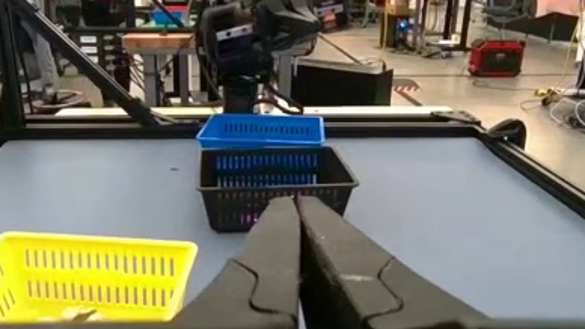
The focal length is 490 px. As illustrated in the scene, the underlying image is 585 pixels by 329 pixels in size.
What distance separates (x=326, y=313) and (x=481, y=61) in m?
5.465

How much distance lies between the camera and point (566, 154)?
332.7 centimetres

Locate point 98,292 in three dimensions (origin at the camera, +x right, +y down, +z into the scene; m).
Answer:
(-0.146, 0.096, 0.361)

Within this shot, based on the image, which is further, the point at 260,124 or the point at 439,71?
the point at 439,71

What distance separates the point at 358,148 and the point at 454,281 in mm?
326

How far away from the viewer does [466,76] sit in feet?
17.065

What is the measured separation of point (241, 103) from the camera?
0.726 m

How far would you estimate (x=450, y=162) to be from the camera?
2.265 feet

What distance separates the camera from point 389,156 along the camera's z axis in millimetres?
703

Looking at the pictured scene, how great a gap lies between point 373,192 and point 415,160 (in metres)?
0.135

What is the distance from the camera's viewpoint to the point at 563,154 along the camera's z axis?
3326 mm

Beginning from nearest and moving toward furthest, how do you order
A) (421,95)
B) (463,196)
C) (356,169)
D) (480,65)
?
(463,196) < (356,169) < (421,95) < (480,65)

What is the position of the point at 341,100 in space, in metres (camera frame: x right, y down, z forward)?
(0.266, -0.359, 2.780)

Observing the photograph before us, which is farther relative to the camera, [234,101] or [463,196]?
[234,101]

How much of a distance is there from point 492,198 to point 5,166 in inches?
24.08

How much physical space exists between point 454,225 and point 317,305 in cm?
46.3

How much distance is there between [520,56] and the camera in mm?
5171

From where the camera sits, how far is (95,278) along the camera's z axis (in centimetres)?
35.9

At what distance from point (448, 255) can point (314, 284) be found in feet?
1.336

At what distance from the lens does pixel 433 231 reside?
50.6cm

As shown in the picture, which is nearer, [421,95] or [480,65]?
[421,95]

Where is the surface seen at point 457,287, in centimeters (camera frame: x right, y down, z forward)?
(13.3, 10.0, 42.0)

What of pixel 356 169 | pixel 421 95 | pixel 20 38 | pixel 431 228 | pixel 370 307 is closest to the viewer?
pixel 370 307
